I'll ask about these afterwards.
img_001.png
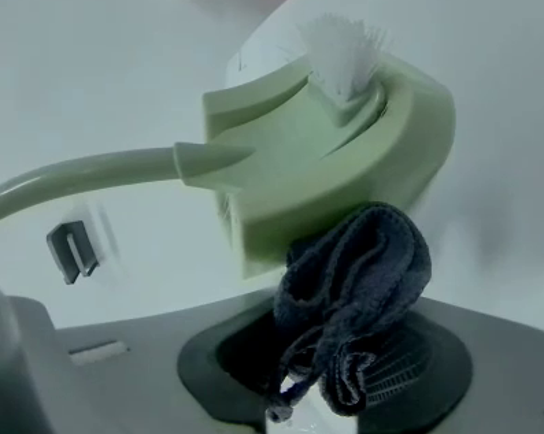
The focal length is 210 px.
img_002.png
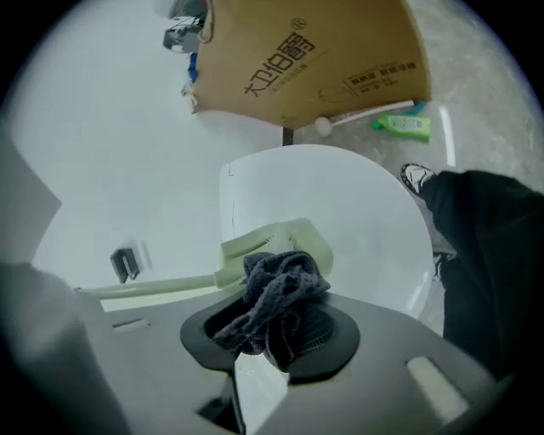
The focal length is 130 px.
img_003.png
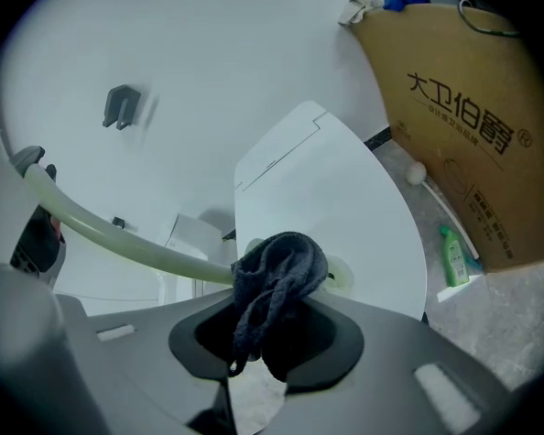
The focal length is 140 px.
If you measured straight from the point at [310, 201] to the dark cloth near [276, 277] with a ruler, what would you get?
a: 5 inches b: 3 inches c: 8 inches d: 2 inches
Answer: c
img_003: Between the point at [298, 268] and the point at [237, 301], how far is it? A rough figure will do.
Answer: 2 inches
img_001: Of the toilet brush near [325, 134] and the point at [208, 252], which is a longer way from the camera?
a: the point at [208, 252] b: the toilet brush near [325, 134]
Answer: a
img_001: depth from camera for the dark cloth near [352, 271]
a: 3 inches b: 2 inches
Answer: a
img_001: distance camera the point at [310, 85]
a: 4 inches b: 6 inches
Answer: a
